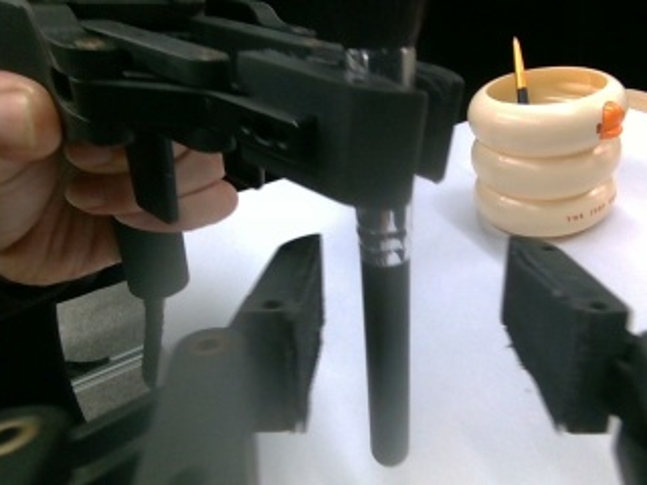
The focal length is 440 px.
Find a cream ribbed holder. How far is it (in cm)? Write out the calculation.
Pixel: (546, 140)
Edges: (472, 151), (619, 151)
Span in pixels = 619 - 472 = 147 px
Actual span ≈ 9.5 cm
Depth = focal length · actual span / span in pixels = 440 · 9.5 / 147 = 28.4 cm
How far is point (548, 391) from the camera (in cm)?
8.1
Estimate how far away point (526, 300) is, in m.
0.088
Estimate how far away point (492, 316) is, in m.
0.266
